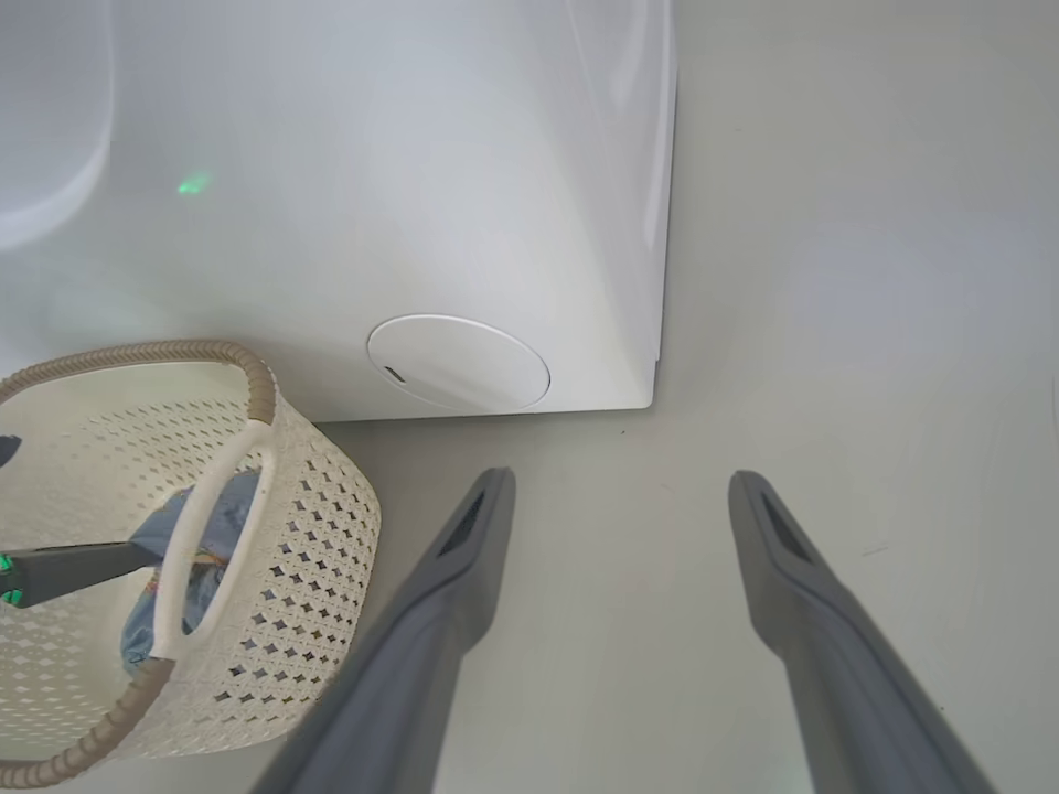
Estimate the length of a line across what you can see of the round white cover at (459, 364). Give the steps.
True size ≈ 10.4 cm
Opposite edges: (371, 332), (544, 395)
Apparent size = √((544 − 371)² + (395 − 332)²) = 184 px
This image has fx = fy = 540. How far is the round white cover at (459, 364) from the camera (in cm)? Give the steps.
Depth = focal length × true size / apparent size = 540 × 10.4 / 184 = 30.5 cm
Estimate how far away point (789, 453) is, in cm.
32.7
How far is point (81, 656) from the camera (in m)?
0.379
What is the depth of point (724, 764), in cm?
25.5
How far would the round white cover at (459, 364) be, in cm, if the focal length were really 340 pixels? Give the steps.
Depth = focal length × true size / apparent size = 340 × 10.4 / 184 = 19.2 cm
